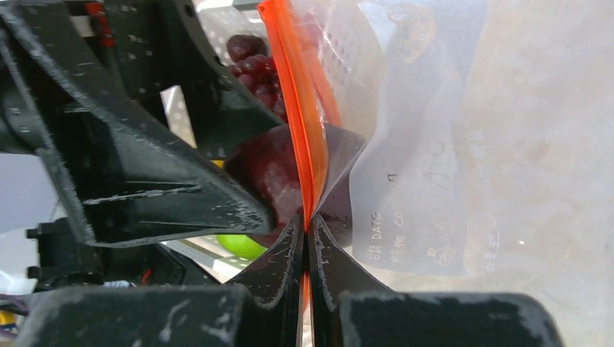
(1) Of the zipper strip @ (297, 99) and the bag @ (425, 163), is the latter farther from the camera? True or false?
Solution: True.
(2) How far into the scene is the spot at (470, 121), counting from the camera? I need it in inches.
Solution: 12.6 in.
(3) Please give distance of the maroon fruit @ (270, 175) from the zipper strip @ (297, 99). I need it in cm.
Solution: 4.7 cm.
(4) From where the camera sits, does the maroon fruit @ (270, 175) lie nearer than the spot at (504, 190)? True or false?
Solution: True.
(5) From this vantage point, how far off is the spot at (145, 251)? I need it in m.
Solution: 0.515 m.
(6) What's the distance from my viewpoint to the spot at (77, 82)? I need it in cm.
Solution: 12.5 cm.
